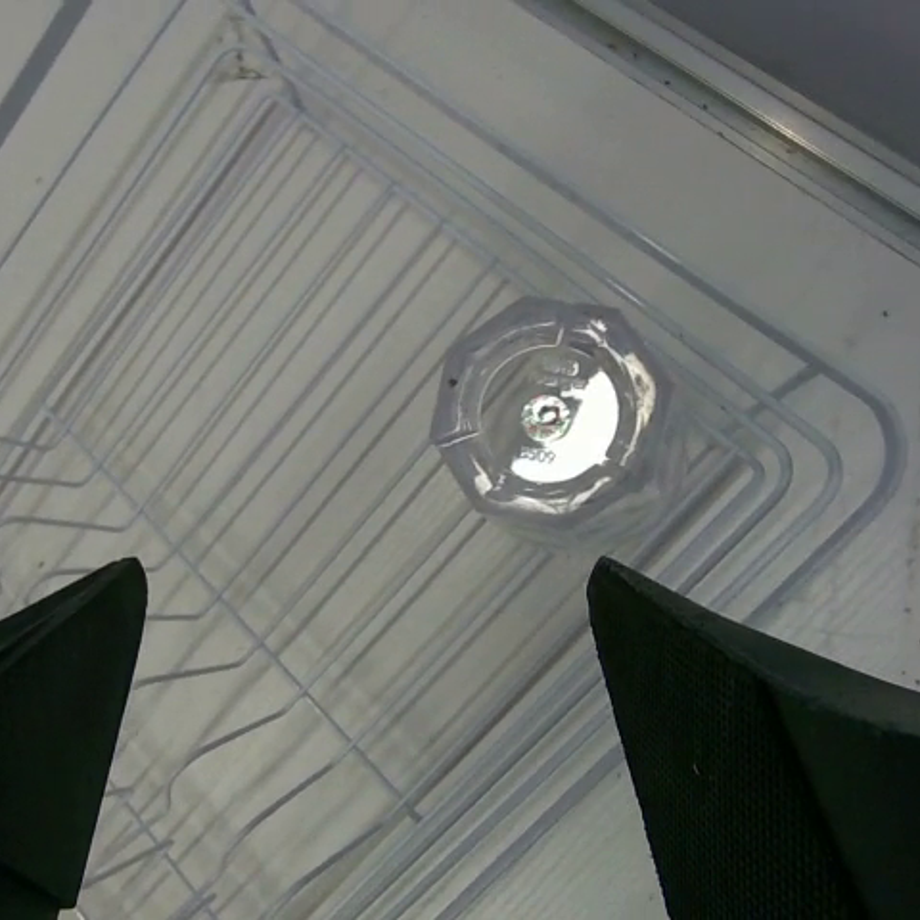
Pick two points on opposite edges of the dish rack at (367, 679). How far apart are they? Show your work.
Real span ≈ 40.6 cm
Edges: (89, 867), (575, 188)
Span in the image = √((575 - 89)² + (867 - 188)²) = 835 px
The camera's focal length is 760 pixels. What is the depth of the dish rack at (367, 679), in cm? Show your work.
Distance from the camera = focal length × real span / span in the image = 760 × 40.6 / 835 = 37.0 cm
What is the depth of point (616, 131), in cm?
31.2
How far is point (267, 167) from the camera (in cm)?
36.8
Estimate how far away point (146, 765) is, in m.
0.38
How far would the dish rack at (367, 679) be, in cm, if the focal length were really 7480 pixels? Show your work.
Distance from the camera = focal length × real span / span in the image = 7480 × 40.6 / 835 = 363.7 cm
